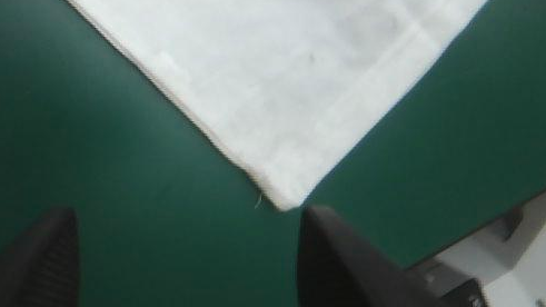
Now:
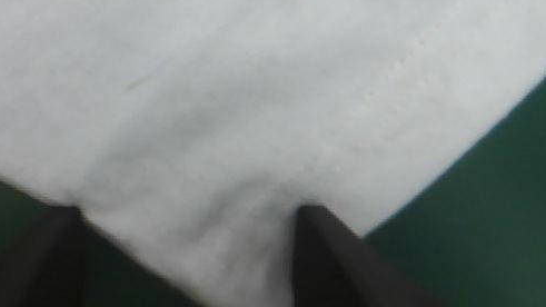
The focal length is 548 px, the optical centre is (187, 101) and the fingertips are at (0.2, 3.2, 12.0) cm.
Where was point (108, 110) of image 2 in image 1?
[240, 94]
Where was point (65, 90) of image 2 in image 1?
[227, 83]
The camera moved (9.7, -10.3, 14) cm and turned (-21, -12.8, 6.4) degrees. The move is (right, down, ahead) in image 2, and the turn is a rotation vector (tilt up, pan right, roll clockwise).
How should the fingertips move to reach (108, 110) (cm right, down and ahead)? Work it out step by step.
In image 1: (240, 94)
Lens distortion: small
Without the rotation = (240, 94) rotated by (21, 12.8, -6.4) degrees = (366, -138)
Shift in x = 366 − 108 = 258 px
Pixels from centre = 366 − 187 = 179 px
Depth = (focal length × move right − pixels from centre × move ahead) ÷ shift = (548 × 9.7 − 179 × 14) ÷ 258 = (5315.6 − 2506) ÷ 258 = 2809.6 ÷ 258 = 10.9 cm
Right of the camera = (x − centre x) × depth ÷ focal length = (108 − 187) × 10.9 ÷ 548 = -1.6 cm
Down from the camera = (y − centre y) × depth ÷ focal length = (110 − 101) × 10.9 ÷ 548 = 0.2 cm
Offset = (right, down, depth) − fingertips = (-1.6, 0.2, 10.9) − (0.2, 3.2, 12.0) = (-1.8, -3.0, -1.1) cm
Would closing now pinch that exact spot? no
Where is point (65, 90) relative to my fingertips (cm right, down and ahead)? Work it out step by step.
In image 1: (227, 83)
Lens distortion: small
Without the rotation = (227, 83) rotated by (21, 12.8, -6.4) degrees = (350, -149)
Shift in x = 350 − 65 = 285 px
Pixels from centre = 350 − 187 = 163 px
Depth = (focal length × move right − pixels from centre × move ahead) ÷ shift = (548 × 9.7 − 163 × 14) ÷ 285 = (5315.6 − 2282) ÷ 285 = 3033.6 ÷ 285 = 10.6 cm
Right of the camera = (x − centre x) × depth ÷ focal length = (65 − 187) × 10.6 ÷ 548 = -2.4 cm
Down from the camera = (y − centre y) × depth ÷ focal length = (90 − 101) × 10.6 ÷ 548 = -0.2 cm
Offset = (right, down, depth) − fingertips = (-2.4, -0.2, 10.6) − (0.2, 3.2, 12.0) = (-2.6, -3.4, -1.4) cm
Would closing now pinch that exact spot? no
